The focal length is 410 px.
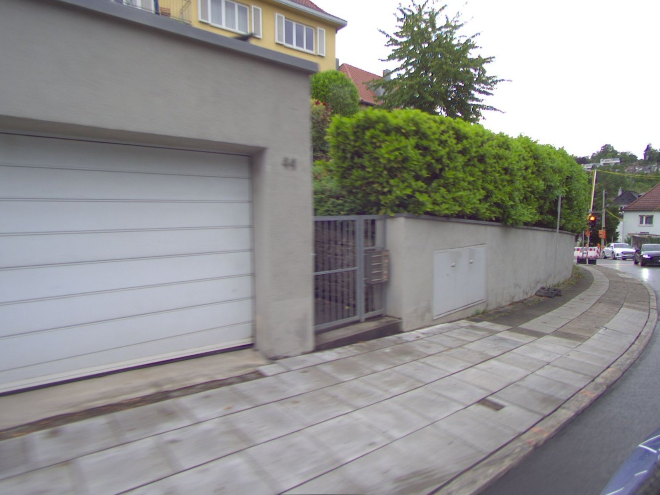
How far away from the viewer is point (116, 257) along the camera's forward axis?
378cm

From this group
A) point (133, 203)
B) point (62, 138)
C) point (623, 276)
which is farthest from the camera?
point (623, 276)

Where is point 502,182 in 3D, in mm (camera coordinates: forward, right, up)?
(7860, 3288, 1201)

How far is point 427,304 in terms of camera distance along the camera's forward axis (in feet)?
21.1

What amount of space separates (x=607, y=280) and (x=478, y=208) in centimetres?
1106

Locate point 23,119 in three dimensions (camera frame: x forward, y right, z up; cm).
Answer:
(302, -230, 92)

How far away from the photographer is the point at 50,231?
3426 mm

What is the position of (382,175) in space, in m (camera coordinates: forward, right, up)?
(6.20, 0.79, 1.05)

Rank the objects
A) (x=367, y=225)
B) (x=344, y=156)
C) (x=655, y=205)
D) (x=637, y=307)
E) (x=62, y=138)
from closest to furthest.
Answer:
(x=62, y=138) → (x=344, y=156) → (x=367, y=225) → (x=637, y=307) → (x=655, y=205)

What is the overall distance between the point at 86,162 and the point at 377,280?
12.6 feet

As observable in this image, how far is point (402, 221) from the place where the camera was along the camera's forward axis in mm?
5949

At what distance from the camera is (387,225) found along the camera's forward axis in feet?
20.1

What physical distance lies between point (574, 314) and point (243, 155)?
6.98 meters

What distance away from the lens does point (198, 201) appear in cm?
426

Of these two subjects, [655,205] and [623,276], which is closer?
[623,276]

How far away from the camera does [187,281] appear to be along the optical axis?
13.8 ft

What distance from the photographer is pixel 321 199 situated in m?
7.93

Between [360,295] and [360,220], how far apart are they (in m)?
1.52

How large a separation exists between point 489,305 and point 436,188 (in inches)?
118

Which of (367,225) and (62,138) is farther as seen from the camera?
(367,225)

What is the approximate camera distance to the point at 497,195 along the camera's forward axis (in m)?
7.75

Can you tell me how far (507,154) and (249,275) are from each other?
228 inches

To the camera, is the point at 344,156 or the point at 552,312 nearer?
the point at 344,156
